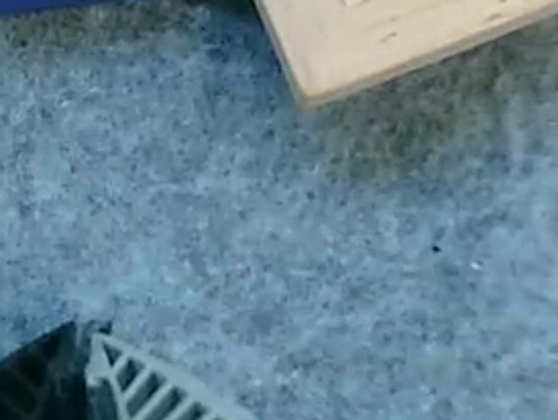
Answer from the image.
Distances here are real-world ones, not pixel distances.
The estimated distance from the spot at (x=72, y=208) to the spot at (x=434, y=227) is 5.2 centimetres.
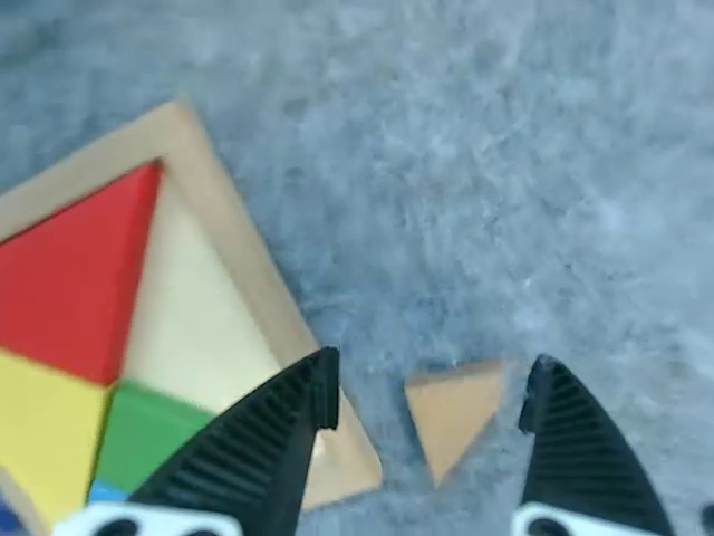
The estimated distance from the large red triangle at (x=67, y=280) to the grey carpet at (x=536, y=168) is 13.2 centimetres.
